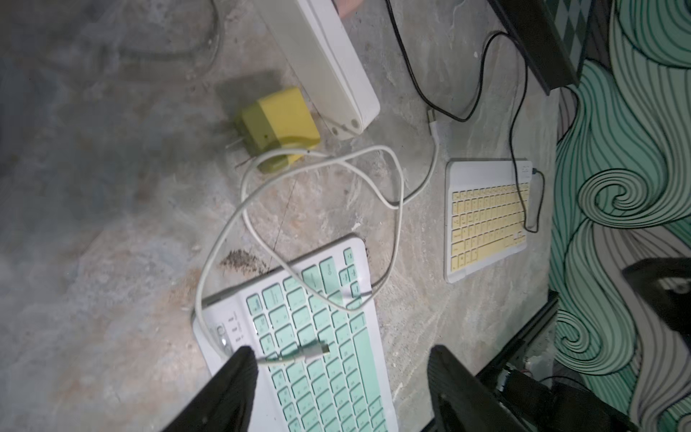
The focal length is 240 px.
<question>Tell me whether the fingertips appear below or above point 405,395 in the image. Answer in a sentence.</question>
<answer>The fingertips appear above point 405,395 in the image.</answer>
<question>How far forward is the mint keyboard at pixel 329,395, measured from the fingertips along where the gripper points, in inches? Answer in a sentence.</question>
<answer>The forward offset of the mint keyboard at pixel 329,395 from the gripper's fingertips along the approach axis is 2.9 inches.</answer>
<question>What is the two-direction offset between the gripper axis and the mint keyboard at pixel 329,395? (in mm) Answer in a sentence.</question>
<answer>In the tool frame, pointing the fingers straight at the mint keyboard at pixel 329,395 calls for a shift of 10 millimeters to the left and 155 millimeters down.</answer>
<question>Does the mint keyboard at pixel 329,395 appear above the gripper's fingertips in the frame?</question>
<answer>No.</answer>
